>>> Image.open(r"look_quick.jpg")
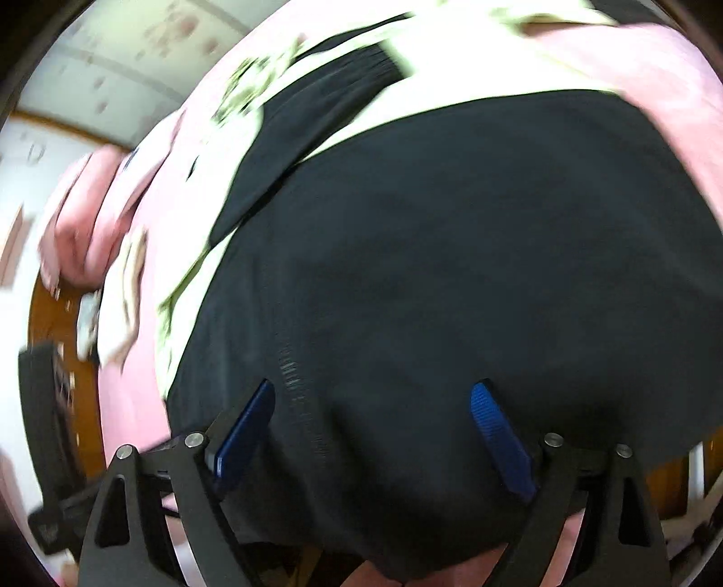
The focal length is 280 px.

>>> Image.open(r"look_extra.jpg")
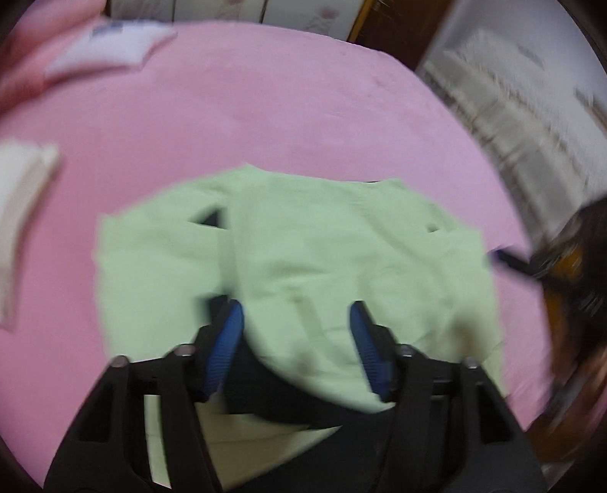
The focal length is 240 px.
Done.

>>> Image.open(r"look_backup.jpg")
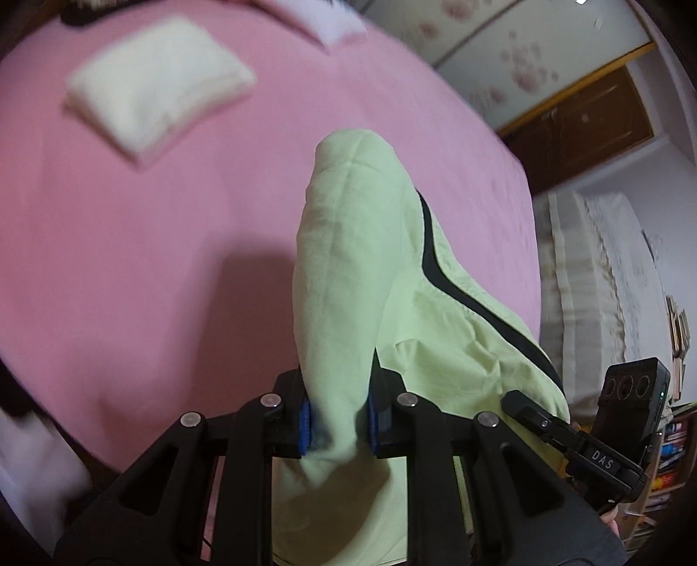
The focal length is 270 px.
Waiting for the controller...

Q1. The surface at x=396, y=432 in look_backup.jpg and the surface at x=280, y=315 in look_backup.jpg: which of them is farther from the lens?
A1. surface at x=280, y=315 in look_backup.jpg

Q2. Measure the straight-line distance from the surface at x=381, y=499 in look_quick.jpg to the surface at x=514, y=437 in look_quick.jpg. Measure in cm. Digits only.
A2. 7.2

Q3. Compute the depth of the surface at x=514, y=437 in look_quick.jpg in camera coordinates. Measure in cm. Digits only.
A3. 7.0

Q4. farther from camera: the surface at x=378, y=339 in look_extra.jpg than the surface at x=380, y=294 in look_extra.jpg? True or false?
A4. false

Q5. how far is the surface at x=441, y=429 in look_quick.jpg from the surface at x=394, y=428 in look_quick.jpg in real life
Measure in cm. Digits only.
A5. 2.1

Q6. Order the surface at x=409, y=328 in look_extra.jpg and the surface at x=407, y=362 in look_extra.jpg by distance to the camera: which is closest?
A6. surface at x=407, y=362 in look_extra.jpg

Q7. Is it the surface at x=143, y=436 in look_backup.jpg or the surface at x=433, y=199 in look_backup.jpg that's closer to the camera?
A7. surface at x=143, y=436 in look_backup.jpg

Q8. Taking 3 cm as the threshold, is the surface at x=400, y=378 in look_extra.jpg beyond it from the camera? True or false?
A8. true

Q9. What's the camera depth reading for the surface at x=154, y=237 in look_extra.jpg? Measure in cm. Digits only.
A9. 22.7

